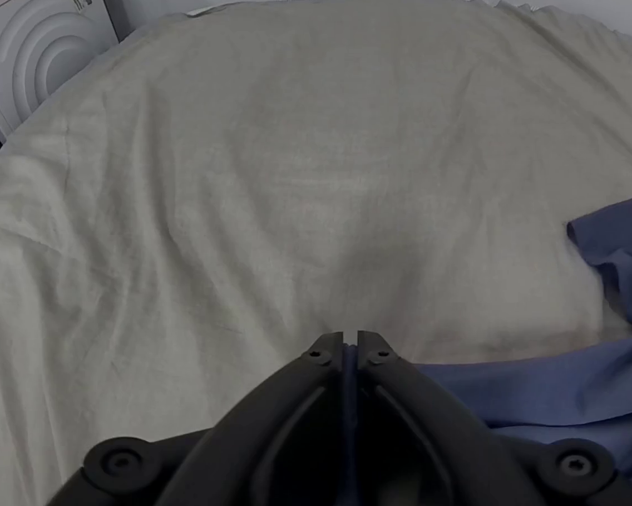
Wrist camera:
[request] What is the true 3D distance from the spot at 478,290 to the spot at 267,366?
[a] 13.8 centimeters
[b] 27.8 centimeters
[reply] [a]
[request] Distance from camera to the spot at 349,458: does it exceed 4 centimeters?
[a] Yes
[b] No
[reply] [a]
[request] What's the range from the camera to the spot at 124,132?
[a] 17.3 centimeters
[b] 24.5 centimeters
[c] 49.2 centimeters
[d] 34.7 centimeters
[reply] [d]
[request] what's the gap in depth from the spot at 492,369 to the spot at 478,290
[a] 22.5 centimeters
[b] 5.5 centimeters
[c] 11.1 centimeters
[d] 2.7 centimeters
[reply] [b]
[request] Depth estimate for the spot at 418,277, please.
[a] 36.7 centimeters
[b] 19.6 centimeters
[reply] [b]
